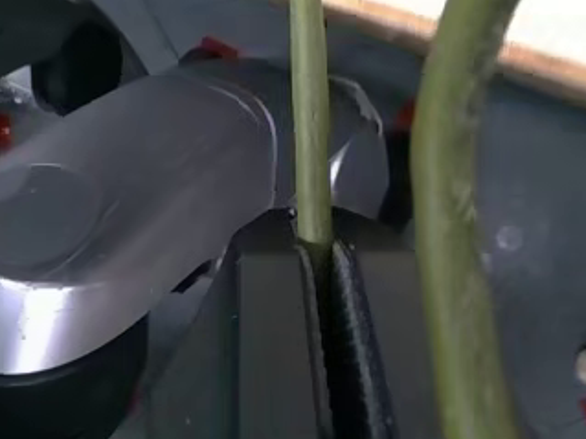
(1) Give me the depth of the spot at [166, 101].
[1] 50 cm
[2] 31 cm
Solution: 2
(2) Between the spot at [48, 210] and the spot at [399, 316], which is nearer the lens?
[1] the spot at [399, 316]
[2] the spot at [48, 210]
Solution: 1
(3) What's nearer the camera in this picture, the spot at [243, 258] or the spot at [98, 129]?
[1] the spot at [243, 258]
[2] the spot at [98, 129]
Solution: 1
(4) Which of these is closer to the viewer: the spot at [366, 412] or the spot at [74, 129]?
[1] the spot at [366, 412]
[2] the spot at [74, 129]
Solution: 1
